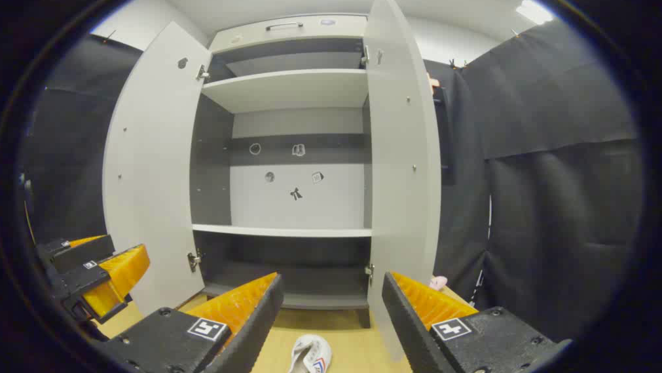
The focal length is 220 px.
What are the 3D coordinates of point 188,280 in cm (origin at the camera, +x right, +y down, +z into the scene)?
(-35.6, 26.1, 38.3)

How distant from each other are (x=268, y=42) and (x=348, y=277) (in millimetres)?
845

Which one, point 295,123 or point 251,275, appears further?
point 295,123

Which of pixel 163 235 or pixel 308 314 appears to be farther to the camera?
pixel 308 314

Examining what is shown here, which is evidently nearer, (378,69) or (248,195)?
(378,69)

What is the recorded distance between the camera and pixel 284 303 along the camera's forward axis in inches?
16.57

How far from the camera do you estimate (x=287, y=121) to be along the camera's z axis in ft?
2.400

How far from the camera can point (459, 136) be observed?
36.71 inches

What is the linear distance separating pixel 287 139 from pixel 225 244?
474 mm

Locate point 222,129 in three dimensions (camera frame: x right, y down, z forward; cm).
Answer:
(-38.0, -23.3, 64.6)

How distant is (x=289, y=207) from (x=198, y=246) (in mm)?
352

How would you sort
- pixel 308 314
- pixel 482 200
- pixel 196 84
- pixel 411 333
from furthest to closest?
pixel 482 200
pixel 308 314
pixel 196 84
pixel 411 333

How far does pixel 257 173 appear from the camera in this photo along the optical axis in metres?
0.733

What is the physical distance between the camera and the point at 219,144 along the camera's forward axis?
0.628m

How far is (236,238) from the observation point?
697mm

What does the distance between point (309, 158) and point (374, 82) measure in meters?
0.397

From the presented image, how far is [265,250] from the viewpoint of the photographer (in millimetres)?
695

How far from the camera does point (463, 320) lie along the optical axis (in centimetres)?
6.1

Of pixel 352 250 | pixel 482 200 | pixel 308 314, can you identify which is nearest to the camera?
pixel 308 314

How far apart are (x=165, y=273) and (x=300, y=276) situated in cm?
39.3

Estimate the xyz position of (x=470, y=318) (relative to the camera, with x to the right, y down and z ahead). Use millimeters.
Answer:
(65, 67, 61)

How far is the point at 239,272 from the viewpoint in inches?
22.50

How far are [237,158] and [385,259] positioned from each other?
660mm
